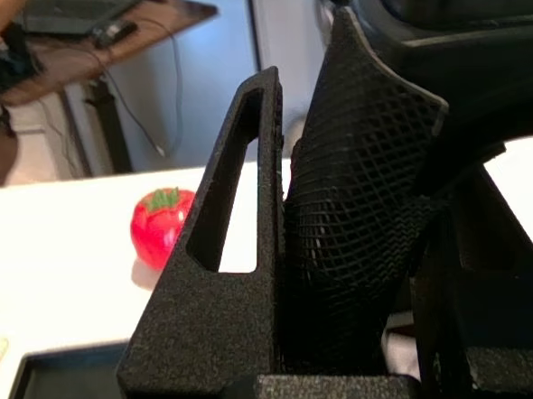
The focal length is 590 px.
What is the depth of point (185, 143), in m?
2.000
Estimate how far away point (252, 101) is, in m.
0.137
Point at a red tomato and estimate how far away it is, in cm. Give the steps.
Location: (163, 207)
Opposite edges: (140, 258), (171, 188)
Apparent span = √((171 − 140)² + (258 − 188)²) = 77 px
Actual span ≈ 6.8 cm
Distance from the camera = focal length × actual span / apparent span = 590 × 6.8 / 77 = 52.1 cm
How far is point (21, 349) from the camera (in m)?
0.478
